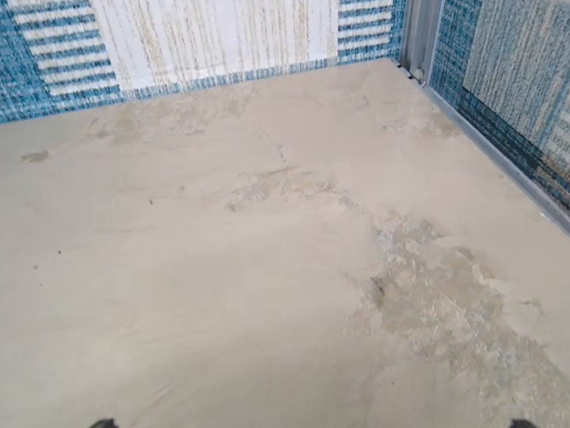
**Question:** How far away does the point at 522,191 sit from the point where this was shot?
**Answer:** approx. 291 millimetres

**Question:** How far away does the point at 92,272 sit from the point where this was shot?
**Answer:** approx. 266 millimetres

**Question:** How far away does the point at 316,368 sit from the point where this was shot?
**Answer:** approx. 208 millimetres

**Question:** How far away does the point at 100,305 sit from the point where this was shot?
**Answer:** approx. 247 millimetres

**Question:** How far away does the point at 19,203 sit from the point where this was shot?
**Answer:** approx. 319 millimetres

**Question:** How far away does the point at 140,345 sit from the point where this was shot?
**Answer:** approx. 226 millimetres

